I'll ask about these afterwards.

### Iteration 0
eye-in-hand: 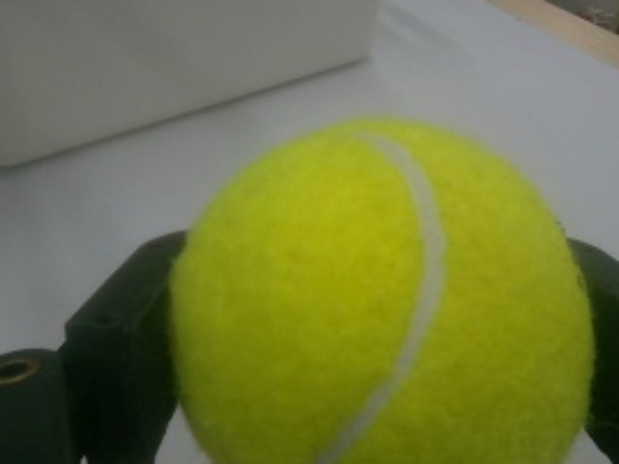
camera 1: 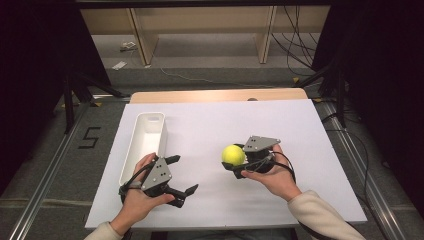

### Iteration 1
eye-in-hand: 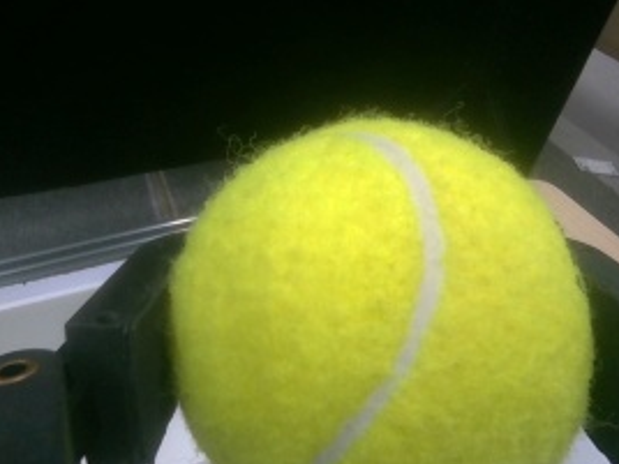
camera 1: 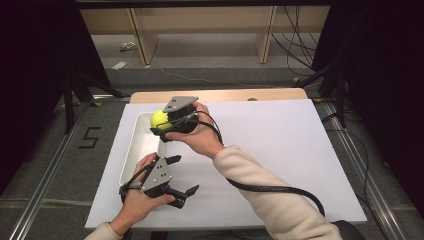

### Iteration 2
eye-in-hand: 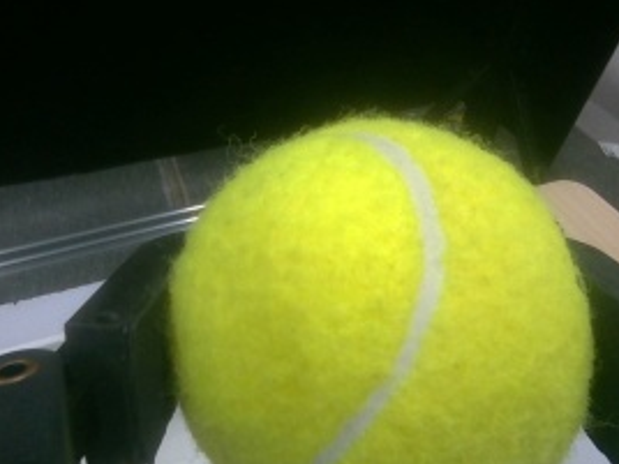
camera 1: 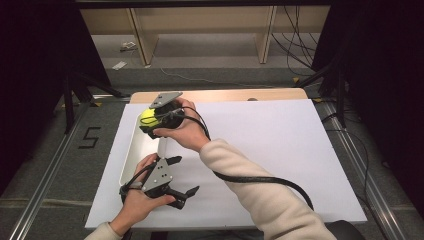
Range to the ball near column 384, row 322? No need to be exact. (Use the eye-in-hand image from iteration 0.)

0.06 metres

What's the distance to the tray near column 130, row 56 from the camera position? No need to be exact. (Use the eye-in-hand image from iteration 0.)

0.27 metres

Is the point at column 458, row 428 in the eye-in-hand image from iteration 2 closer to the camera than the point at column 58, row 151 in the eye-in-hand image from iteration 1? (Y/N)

Y

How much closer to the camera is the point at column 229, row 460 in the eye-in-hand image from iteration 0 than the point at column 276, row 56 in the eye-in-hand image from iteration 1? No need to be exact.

1.10 metres

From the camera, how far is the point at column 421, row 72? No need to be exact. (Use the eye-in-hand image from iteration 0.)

0.36 metres

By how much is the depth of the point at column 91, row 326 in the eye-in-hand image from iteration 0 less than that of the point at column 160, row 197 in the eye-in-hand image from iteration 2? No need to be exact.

1.25 metres

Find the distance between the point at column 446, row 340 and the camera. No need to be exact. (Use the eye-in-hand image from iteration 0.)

0.06 metres

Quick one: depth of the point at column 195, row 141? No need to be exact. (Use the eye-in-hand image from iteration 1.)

1.27 metres

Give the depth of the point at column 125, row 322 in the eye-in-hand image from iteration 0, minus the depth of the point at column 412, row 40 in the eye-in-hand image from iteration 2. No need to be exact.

-1.17 metres

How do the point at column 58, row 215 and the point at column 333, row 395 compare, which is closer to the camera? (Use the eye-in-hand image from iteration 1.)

the point at column 333, row 395

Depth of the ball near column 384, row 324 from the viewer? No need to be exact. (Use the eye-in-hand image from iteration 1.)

0.06 metres

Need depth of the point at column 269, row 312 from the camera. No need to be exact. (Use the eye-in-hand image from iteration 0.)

0.06 metres

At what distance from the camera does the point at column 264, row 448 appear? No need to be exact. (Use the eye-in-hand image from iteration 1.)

0.06 metres

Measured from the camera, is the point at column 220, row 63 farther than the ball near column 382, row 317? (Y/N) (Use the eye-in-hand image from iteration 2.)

Y

